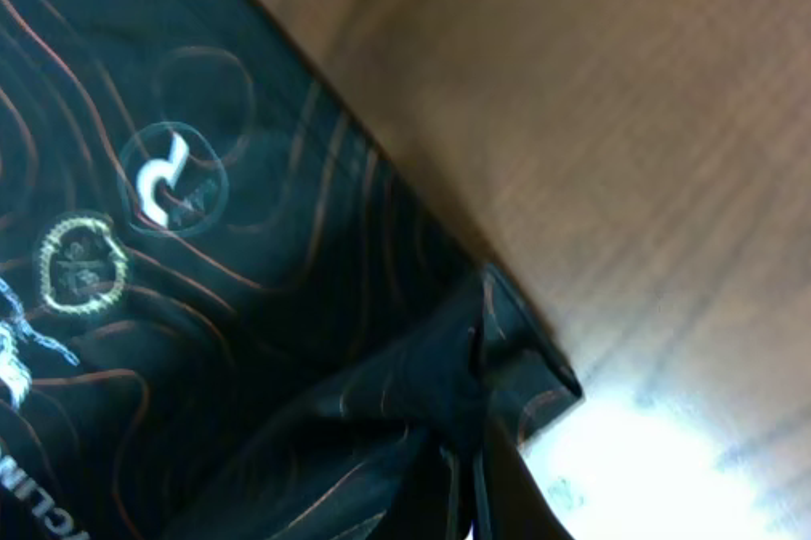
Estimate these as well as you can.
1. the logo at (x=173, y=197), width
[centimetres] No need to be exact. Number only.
4
